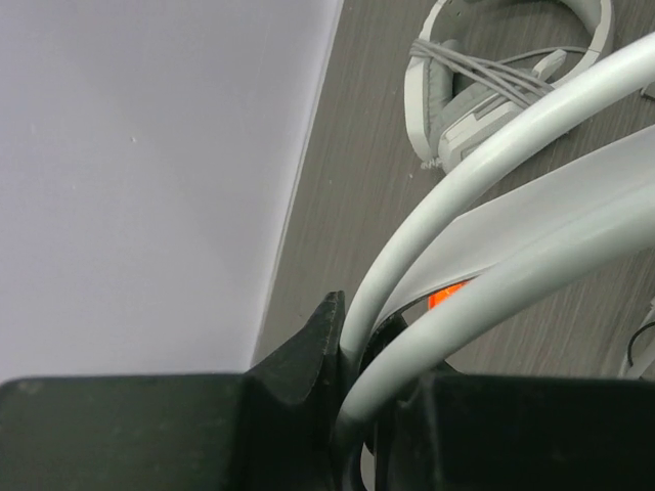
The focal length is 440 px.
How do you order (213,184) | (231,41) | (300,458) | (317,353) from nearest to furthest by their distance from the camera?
1. (300,458)
2. (317,353)
3. (231,41)
4. (213,184)

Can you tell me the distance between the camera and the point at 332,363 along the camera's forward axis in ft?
0.296

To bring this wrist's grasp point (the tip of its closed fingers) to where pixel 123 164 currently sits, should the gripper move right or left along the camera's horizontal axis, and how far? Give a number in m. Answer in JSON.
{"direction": "left", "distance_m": 0.259}

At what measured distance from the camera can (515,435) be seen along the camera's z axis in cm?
3.0

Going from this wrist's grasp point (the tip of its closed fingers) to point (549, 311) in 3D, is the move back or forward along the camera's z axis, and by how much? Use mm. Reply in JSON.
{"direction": "forward", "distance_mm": 245}

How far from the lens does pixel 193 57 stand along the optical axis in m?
0.570

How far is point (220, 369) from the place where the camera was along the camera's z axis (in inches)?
29.95

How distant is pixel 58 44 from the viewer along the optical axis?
487 mm

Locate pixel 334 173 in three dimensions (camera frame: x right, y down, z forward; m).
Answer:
(0.011, -0.102, 0.630)

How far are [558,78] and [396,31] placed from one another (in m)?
0.257

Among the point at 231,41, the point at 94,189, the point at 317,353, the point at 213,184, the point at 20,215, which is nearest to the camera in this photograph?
the point at 317,353

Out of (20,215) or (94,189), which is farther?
(94,189)

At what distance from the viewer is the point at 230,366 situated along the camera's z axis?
772mm

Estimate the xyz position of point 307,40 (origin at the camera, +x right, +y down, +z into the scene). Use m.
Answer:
(-0.028, -0.301, 0.653)

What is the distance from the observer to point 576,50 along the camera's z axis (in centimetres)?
38.3

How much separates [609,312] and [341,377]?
1.154ft

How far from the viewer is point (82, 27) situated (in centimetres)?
49.3

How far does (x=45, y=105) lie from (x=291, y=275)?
37.2cm

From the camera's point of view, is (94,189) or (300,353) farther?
(94,189)

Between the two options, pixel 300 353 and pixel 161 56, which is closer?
pixel 300 353

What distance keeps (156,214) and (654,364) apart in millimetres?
579

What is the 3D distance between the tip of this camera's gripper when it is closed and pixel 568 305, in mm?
314

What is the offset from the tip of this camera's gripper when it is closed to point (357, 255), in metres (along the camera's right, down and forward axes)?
(0.031, -0.006, 0.438)

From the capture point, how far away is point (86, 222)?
22.06 inches

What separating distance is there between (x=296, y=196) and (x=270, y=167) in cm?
5.9

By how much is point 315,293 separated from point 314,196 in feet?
0.464

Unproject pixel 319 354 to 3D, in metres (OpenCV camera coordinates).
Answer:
(-0.001, 0.022, 0.091)
